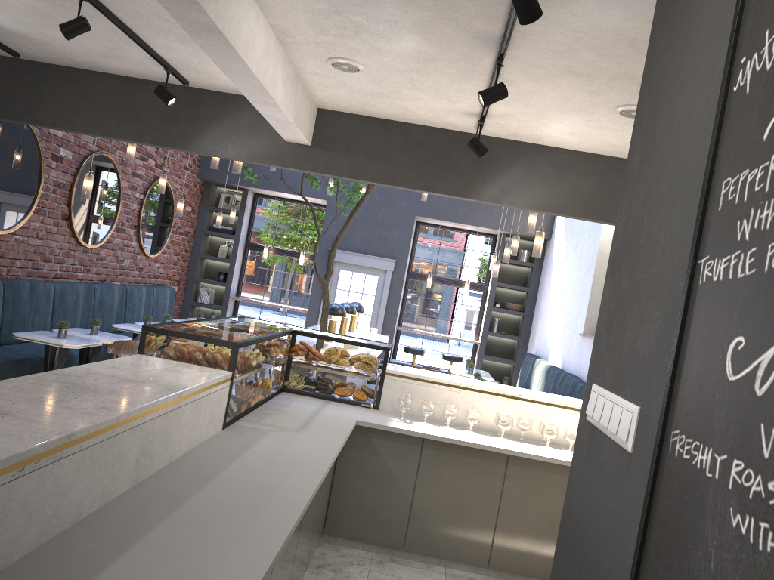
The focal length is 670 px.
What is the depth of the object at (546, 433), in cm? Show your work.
Edge pixels: (547, 422), (547, 446)
True span ≈ 16.8 cm
Apparent span = 446 - 422 = 24 px
Depth = focal length * true span / apparent span = 670 * 16.8 / 24 = 469.0 cm
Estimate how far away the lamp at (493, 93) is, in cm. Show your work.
Edge pixels: (478, 100), (506, 87)
True span ≈ 15.9 cm
Apparent span = sqrt((506 - 478)^2 + (100 - 87)^2) = 31 px
Depth = focal length * true span / apparent span = 670 * 15.9 / 31 = 343.6 cm
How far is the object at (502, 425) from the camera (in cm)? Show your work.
Edge pixels: (503, 413), (503, 438)
True span ≈ 17.1 cm
Apparent span = 438 - 413 = 25 px
Depth = focal length * true span / apparent span = 670 * 17.1 / 25 = 458.3 cm
